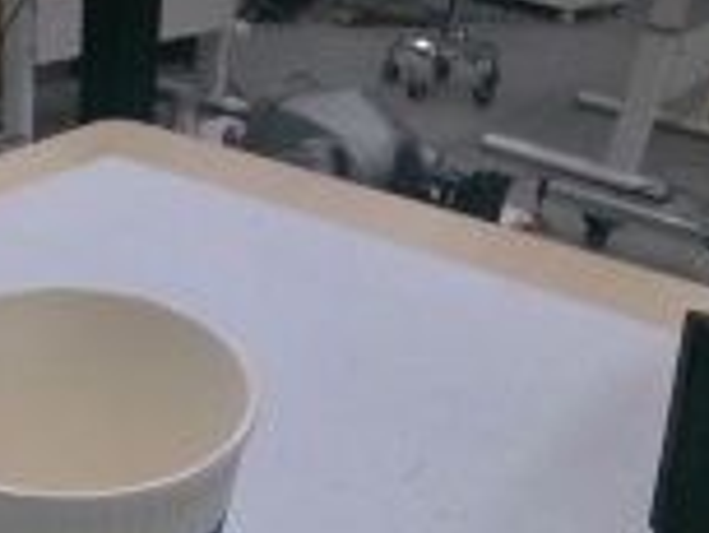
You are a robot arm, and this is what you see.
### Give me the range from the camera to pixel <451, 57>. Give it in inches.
Approximately 140.7 inches.

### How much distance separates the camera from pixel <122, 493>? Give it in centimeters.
I'd say 16.6 centimeters.

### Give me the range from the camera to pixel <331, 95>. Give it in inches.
81.7 inches, roughly.

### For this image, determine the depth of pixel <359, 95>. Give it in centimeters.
It's roughly 208.3 centimeters from the lens.

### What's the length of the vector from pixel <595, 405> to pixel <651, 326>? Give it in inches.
Around 3.7 inches.

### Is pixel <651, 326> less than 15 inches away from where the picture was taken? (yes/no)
No.

